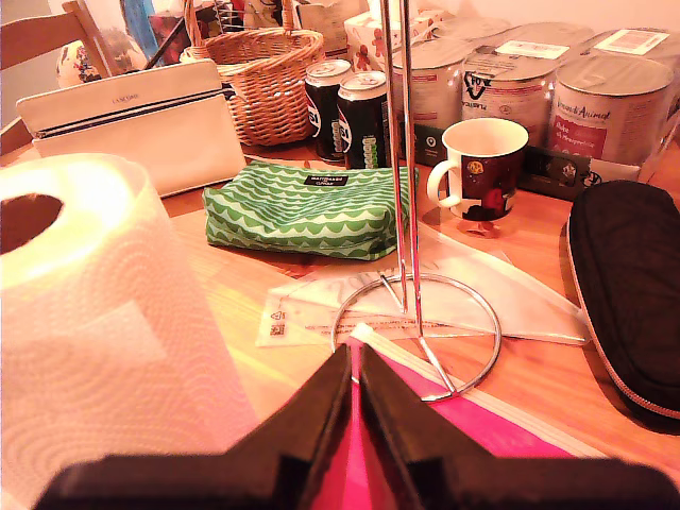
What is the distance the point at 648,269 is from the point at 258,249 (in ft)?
1.120

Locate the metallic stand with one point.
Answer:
[409,308]

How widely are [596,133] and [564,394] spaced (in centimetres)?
25.8

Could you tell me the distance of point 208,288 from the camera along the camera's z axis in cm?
46.9

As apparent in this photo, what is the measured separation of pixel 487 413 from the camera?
329mm

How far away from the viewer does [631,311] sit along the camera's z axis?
33.2cm

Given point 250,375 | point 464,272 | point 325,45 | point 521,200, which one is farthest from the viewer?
point 325,45

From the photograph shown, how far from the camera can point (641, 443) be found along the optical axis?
302 mm

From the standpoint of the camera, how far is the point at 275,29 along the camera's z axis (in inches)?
29.18

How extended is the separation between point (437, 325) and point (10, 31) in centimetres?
82.4

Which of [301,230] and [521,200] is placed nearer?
[301,230]

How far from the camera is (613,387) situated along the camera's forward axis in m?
0.335

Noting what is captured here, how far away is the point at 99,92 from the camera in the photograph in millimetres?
536

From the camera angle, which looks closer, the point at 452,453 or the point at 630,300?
the point at 452,453

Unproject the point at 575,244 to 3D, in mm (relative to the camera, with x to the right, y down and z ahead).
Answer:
(194, -11, 411)

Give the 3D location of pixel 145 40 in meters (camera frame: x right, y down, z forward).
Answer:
(-0.452, -0.485, 1.081)

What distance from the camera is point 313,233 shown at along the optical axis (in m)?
0.450

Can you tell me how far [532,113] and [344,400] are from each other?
47.4cm
